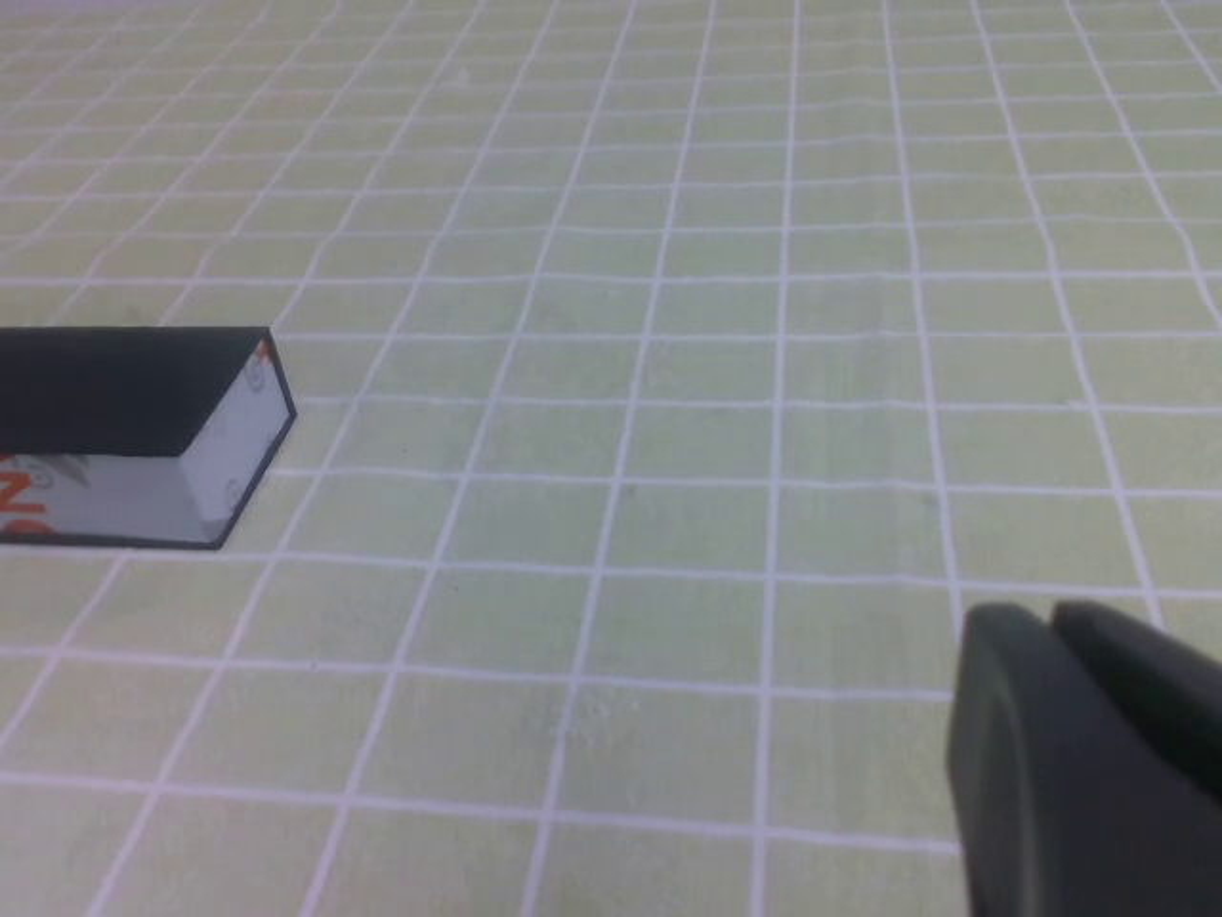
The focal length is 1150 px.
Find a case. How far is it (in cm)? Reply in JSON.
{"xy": [115, 409], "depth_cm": 35.2}
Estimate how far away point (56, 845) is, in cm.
28.0
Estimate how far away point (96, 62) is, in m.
0.741
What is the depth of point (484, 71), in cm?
66.3
